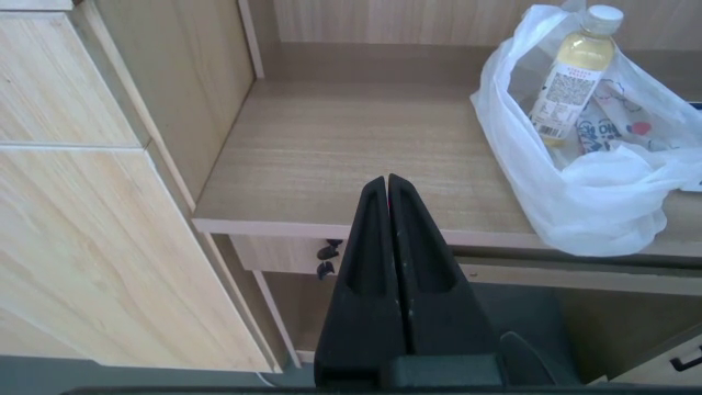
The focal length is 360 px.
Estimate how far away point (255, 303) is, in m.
0.677
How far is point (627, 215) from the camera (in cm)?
36.2
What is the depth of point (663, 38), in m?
0.708
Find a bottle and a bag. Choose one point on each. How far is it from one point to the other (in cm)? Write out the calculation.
Bottle: pixel (586, 53), depth ~ 43.1 cm
Bag: pixel (590, 195), depth ~ 34.2 cm
Offset across the image ~ 18.0 cm
Depth offset = 43.1 - 34.2 = 8.9 cm
Straight-line distance = sqrt(offset across the image**2 + depth offset**2) = sqrt(18.0**2 + 8.9**2) = 20.1 cm
